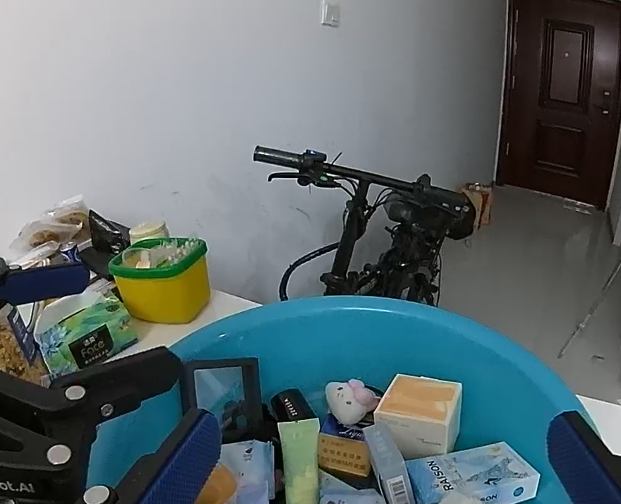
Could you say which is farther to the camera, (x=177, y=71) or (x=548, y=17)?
(x=548, y=17)

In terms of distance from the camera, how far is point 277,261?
1.259 metres

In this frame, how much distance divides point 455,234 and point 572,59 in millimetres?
2267

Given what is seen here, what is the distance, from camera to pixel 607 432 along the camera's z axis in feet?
0.891

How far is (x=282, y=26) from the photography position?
1.005 meters

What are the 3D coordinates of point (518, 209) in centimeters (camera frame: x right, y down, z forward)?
(179.8, -41.9, 306.1)

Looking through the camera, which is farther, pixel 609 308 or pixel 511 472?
pixel 609 308

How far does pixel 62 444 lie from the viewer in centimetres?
8.1

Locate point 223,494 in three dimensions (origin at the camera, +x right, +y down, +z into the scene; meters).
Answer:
(-0.066, 0.159, 0.223)

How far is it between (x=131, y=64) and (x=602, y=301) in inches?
91.83

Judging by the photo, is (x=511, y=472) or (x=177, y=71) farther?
(x=177, y=71)

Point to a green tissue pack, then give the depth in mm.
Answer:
(86, 333), 425 mm

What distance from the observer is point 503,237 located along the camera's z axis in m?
2.532

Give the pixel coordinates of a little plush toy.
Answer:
(348, 395)

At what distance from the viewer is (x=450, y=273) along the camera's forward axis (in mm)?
2115

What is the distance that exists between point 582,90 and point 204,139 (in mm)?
3558

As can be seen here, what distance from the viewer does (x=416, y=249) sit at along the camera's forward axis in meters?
1.359

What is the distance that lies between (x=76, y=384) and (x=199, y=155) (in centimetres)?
88.7

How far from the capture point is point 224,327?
13.39 inches
